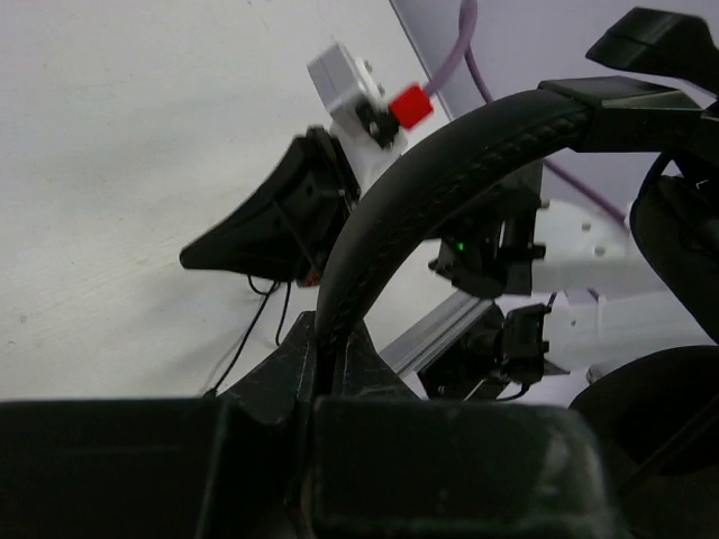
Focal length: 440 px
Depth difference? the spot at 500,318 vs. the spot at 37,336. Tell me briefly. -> Around 25.5 centimetres deeper.
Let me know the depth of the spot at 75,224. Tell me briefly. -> Maybe 38.3 centimetres.
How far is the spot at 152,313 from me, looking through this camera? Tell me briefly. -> Maybe 40.3 centimetres.
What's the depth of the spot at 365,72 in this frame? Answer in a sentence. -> The spot at 365,72 sits about 23.0 centimetres away.
